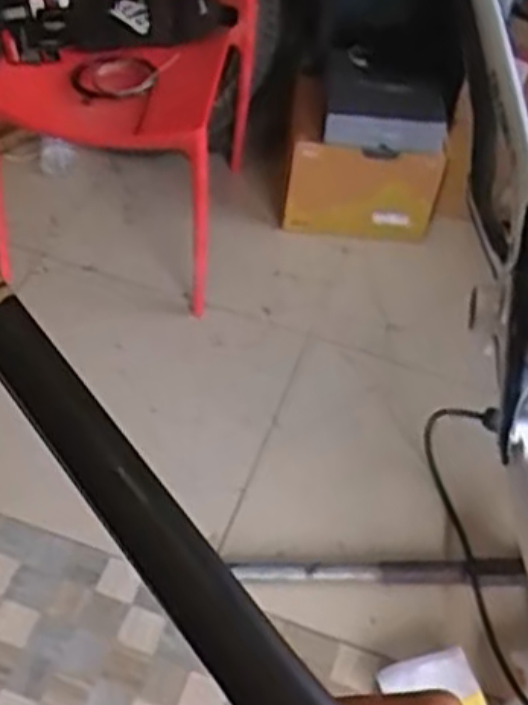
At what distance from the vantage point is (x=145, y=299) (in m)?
1.912

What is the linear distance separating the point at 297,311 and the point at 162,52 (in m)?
0.584

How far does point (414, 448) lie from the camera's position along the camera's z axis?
1736 mm

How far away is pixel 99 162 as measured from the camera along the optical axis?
2.251 m

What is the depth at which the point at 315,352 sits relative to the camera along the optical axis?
75.11 inches

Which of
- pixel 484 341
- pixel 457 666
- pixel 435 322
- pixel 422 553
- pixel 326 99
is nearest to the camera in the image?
pixel 484 341

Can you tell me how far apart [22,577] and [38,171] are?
1010mm

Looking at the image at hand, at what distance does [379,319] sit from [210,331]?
34.7 cm

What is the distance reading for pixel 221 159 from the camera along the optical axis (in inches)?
88.80

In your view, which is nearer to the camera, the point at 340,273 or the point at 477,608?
the point at 477,608

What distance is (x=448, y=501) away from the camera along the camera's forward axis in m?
1.733

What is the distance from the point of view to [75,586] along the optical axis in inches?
61.98

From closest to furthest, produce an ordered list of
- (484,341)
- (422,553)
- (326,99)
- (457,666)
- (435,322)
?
1. (484,341)
2. (457,666)
3. (422,553)
4. (435,322)
5. (326,99)

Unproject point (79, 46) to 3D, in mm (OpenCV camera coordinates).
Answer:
(-348, -578, 1794)

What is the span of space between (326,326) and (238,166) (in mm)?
517

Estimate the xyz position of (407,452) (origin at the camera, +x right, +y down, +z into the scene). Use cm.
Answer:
(25.1, 17.7, 173.5)

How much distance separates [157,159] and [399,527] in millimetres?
1048

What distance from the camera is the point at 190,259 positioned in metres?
1.943

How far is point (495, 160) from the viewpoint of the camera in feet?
3.113

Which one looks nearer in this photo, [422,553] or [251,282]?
[422,553]

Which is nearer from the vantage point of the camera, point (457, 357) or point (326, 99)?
point (457, 357)

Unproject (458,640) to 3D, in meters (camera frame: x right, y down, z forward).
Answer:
(0.296, 0.440, 1.514)

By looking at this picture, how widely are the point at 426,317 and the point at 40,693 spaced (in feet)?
3.289
